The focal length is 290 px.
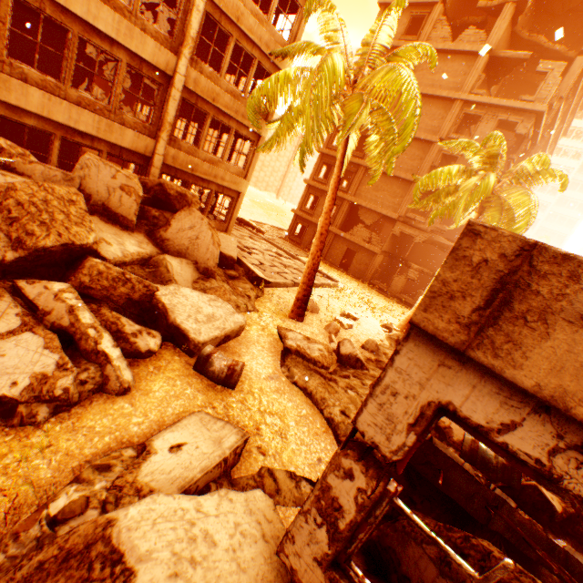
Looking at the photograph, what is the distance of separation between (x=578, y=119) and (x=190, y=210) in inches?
2925

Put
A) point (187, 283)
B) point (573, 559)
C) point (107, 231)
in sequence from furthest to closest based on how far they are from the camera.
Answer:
point (187, 283) → point (107, 231) → point (573, 559)

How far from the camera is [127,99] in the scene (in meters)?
22.5

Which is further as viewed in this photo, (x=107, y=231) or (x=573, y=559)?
(x=107, y=231)

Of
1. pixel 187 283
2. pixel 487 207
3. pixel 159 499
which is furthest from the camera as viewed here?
pixel 487 207

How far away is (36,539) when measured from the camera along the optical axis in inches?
103

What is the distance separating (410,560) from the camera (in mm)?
2850

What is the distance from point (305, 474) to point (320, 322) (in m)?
6.31

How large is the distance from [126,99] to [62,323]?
25.1m

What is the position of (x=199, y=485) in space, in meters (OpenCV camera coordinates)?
(-1.11, 2.33, 3.51)

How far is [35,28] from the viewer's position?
12898 millimetres

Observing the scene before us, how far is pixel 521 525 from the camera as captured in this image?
3357mm

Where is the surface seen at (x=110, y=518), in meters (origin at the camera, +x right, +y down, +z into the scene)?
(-1.47, 1.85, 2.38)

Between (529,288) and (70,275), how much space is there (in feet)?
22.8

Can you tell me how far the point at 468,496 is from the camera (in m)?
3.22

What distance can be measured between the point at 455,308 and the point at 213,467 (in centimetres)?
355

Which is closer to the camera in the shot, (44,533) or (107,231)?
(44,533)

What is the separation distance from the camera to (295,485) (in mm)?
4422

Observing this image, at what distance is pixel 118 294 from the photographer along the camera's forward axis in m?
5.82

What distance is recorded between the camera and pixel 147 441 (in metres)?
3.94

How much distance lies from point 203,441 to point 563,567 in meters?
4.52

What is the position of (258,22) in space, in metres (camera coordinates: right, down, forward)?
(-1.39, -11.24, 12.17)
